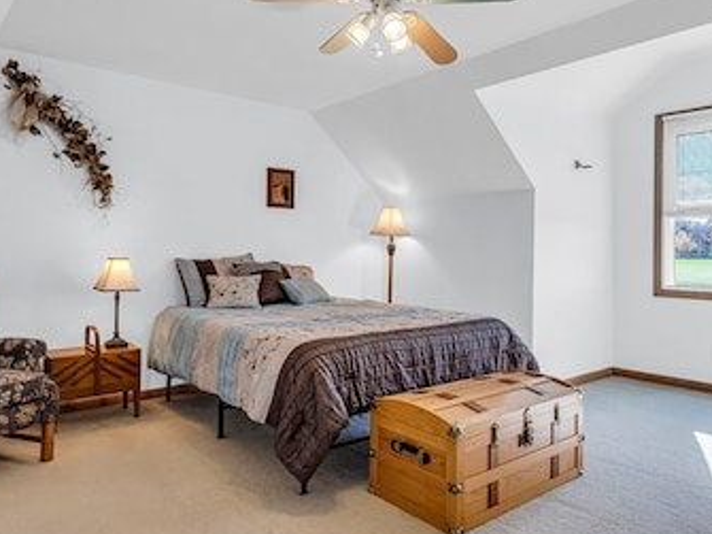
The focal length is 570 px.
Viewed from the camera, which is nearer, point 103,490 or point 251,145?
point 103,490

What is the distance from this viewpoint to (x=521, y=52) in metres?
3.58

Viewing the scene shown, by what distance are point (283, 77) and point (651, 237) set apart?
3.47 meters

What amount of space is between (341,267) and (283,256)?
26.5 inches

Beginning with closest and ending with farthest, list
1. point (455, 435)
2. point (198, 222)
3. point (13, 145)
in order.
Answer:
point (455, 435) < point (13, 145) < point (198, 222)

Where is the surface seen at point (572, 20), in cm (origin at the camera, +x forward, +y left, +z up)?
(314, -124, 141)

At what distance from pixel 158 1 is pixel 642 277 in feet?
14.5

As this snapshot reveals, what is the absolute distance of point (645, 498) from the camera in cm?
271

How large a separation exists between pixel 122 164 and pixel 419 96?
236cm

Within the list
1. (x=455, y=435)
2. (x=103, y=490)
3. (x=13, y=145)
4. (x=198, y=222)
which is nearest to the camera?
(x=455, y=435)

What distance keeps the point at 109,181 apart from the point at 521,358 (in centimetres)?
319

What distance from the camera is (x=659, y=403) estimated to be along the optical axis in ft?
14.2

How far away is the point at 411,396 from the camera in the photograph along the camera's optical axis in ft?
9.12

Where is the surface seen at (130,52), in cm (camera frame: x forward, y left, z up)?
(395, 153, 148)

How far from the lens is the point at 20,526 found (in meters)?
2.51

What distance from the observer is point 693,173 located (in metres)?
4.71

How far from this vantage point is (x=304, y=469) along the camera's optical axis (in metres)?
2.72

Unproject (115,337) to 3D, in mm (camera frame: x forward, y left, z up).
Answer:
(4214, 1692, -485)

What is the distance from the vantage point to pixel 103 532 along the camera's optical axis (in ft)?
8.09

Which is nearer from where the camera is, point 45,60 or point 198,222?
point 45,60

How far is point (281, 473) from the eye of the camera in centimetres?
306

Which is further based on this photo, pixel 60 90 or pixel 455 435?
pixel 60 90

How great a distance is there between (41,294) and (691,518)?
161 inches
